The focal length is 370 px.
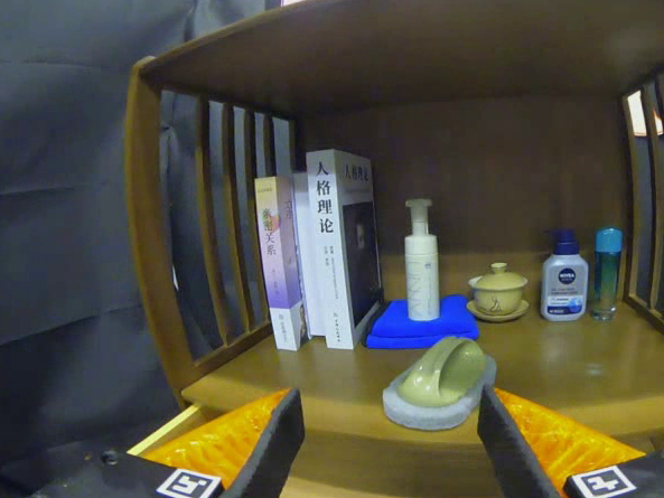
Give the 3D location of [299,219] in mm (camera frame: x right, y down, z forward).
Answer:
(-41, -42, 458)

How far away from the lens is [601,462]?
0.06 metres

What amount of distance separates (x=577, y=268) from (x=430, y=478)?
13.65 inches

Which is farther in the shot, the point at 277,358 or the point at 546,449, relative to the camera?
the point at 277,358

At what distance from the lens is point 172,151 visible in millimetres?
943

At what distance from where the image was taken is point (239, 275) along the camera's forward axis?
1.516 feet

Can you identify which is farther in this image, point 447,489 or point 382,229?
point 382,229

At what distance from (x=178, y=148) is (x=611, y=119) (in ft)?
3.31

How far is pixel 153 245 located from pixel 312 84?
28.4 cm

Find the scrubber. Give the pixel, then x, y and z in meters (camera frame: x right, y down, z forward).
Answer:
(441,379), at (0.085, 0.122, 0.269)

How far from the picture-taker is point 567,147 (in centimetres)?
44.6

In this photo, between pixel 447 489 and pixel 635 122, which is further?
pixel 635 122

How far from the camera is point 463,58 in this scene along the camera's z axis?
0.33 meters

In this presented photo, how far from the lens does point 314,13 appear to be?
234 mm

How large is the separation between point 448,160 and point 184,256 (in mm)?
766

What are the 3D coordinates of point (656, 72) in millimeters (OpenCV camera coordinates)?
(357, -242, 243)

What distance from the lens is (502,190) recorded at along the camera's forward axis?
1.651ft

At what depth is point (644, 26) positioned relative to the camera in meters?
0.16
